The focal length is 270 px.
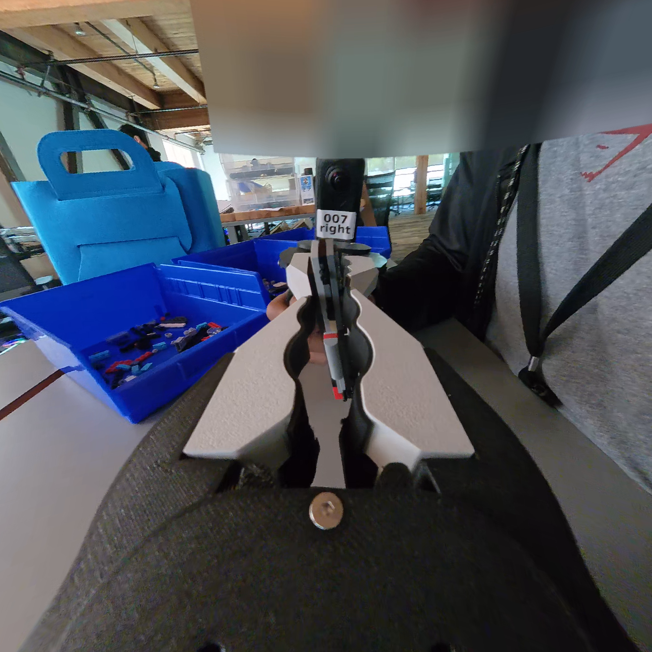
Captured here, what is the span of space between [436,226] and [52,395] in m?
0.56

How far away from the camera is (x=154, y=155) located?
312.0 centimetres

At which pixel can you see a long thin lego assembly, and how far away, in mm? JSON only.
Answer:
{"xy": [333, 356], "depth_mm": 144}

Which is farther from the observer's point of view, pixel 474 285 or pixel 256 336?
pixel 474 285

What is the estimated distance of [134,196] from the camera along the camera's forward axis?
0.52 m

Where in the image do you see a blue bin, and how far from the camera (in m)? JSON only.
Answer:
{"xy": [158, 385], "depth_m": 0.279}

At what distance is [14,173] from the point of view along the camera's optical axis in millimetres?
3614

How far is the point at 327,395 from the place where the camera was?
0.979 feet

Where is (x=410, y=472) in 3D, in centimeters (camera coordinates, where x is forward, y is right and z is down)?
(6.4, 2.0, 3.4)

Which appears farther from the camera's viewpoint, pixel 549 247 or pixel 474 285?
pixel 474 285

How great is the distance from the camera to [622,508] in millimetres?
176

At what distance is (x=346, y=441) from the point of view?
0.776ft

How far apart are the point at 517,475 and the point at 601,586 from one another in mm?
170

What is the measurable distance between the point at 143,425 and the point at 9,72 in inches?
250.60

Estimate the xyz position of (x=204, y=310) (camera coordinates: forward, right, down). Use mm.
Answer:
(472, -210, -27)

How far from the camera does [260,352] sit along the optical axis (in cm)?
9.4

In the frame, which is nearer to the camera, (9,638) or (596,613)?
(596,613)

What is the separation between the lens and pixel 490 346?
356 millimetres

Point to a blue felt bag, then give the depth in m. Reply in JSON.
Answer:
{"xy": [105, 211], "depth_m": 0.522}
